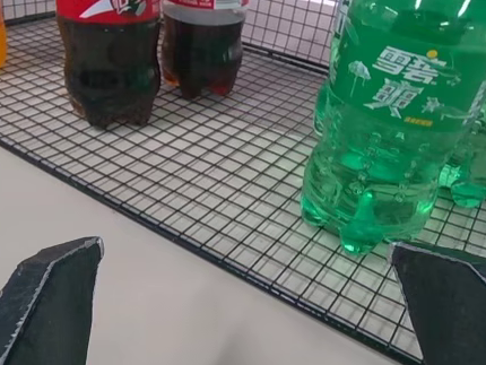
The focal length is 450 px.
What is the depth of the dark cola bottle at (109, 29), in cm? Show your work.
Physical size ≈ 5.8 cm
Edges: (60, 30), (158, 29)
Size in pixels = √((158 − 60)² + (30 − 29)²) = 98 px
Depth = focal length × physical size ÷ size in pixels = 450 × 5.8 ÷ 98 = 26.6 cm
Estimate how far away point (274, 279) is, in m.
0.198
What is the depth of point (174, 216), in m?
0.227
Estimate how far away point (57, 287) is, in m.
0.076
